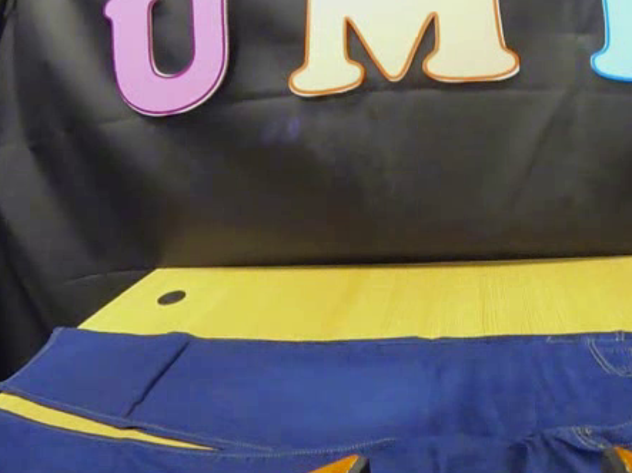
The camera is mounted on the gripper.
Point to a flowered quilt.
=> No flowered quilt in view, so I can't say.
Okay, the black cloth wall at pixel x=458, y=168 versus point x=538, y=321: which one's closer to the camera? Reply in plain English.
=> Point x=538, y=321 is in front.
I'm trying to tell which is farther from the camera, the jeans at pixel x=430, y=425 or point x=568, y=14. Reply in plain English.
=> That's point x=568, y=14.
